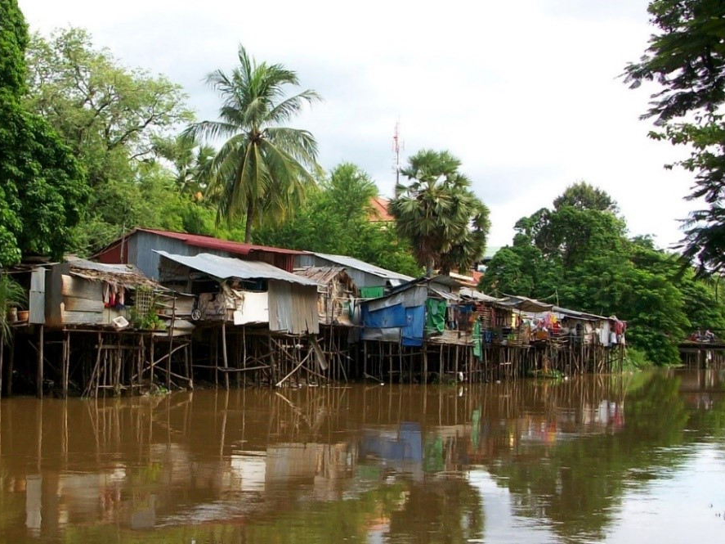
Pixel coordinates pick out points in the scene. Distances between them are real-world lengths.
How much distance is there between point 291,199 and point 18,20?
48.4 ft

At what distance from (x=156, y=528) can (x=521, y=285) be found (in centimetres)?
4047

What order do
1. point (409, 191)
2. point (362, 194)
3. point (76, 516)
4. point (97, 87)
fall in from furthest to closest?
point (362, 194)
point (409, 191)
point (97, 87)
point (76, 516)

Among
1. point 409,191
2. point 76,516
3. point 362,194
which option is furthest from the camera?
point 362,194

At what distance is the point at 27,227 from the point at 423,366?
16415 millimetres

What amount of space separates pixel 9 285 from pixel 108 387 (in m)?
3.85

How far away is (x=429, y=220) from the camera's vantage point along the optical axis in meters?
35.0

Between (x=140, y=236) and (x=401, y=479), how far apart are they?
18.2 m

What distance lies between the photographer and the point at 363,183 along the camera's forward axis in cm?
4755

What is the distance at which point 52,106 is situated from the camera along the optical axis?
2914 centimetres

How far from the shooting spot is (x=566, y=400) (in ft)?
92.3

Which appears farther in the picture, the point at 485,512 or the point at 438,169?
the point at 438,169

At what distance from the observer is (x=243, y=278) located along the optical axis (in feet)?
82.6

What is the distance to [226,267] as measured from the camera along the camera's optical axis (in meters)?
26.2

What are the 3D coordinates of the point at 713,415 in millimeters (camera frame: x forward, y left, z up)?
(23552, -9053, -3689)

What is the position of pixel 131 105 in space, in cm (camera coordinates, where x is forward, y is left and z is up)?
(3069, 801, 577)

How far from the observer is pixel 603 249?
167 ft

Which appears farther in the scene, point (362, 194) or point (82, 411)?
point (362, 194)

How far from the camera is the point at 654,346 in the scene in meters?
51.4

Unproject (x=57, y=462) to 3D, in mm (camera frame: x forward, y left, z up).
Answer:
(12286, 4240, -2650)

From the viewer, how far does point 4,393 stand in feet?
71.7

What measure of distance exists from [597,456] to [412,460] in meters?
3.10
